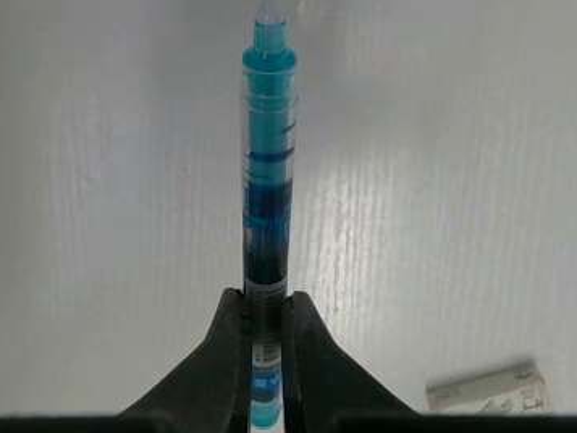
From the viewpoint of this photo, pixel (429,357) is 12.2 inches away.
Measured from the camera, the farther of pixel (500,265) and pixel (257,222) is pixel (500,265).
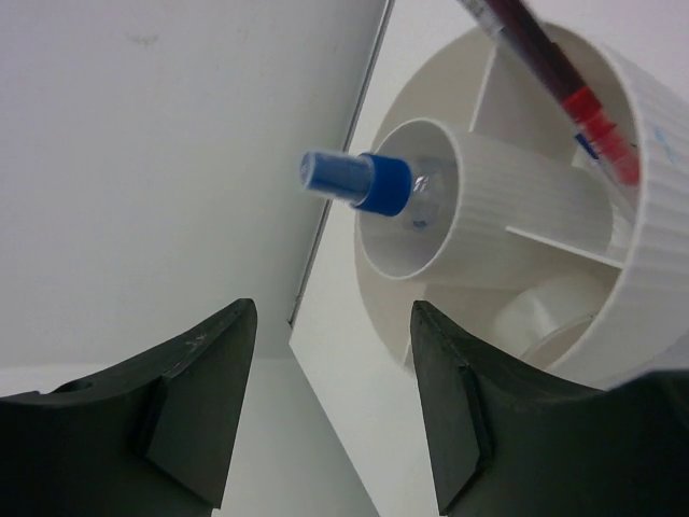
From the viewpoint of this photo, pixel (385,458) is 13.4 inches away.
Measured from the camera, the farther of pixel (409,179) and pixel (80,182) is pixel (80,182).
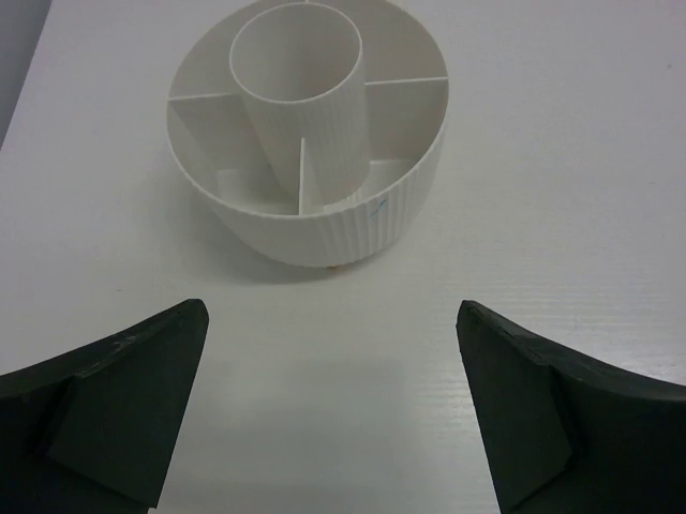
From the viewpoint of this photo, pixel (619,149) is 11.3 inches away.
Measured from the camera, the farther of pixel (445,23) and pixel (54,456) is pixel (445,23).
